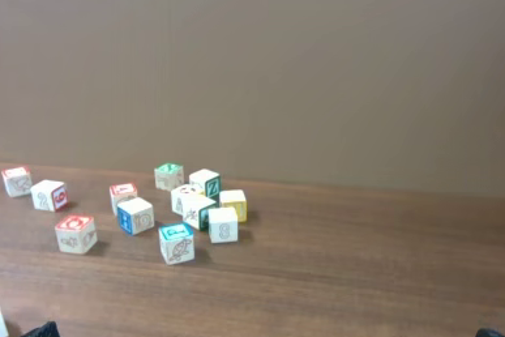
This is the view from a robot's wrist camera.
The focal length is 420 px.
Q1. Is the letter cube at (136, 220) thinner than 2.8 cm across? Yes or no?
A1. No.

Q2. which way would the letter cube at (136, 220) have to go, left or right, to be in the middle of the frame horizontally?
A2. Right.

